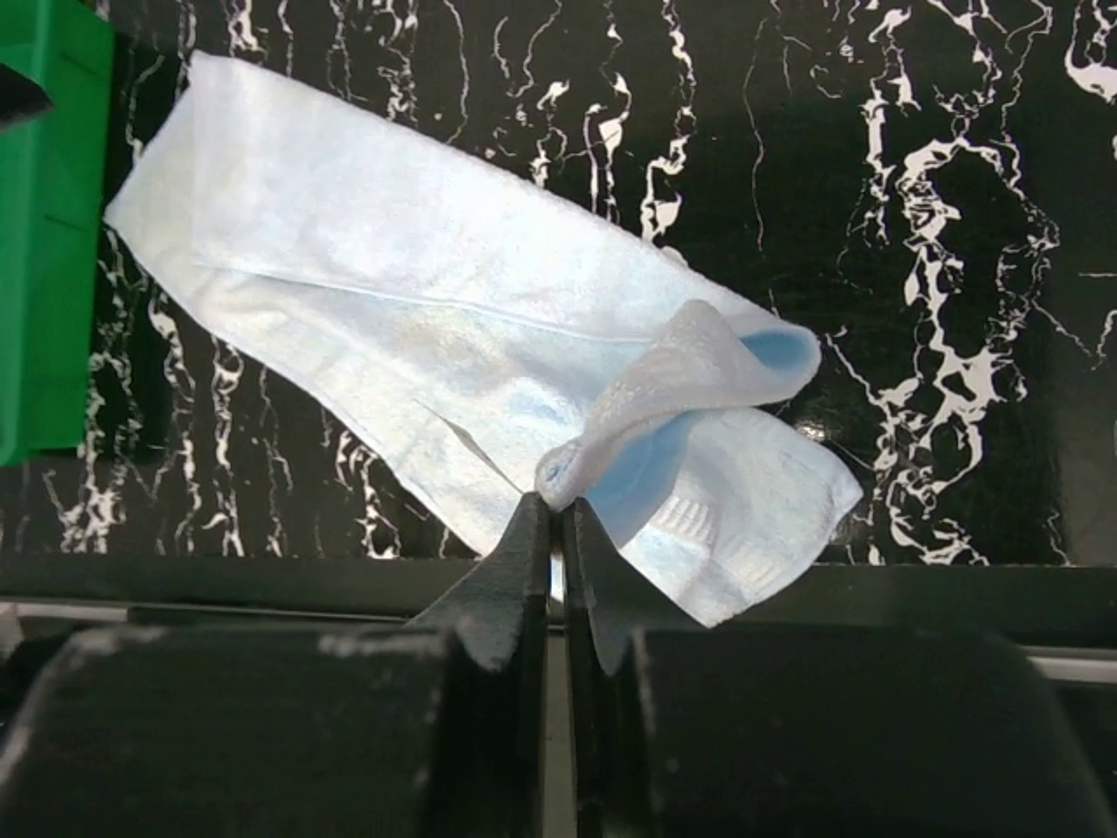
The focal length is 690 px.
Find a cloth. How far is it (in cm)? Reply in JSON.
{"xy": [510, 348], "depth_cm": 42.1}
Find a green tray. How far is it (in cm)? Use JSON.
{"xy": [56, 42], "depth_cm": 49.7}
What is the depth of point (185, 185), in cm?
51.8
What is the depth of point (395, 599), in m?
0.44
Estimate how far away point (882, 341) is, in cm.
35.2
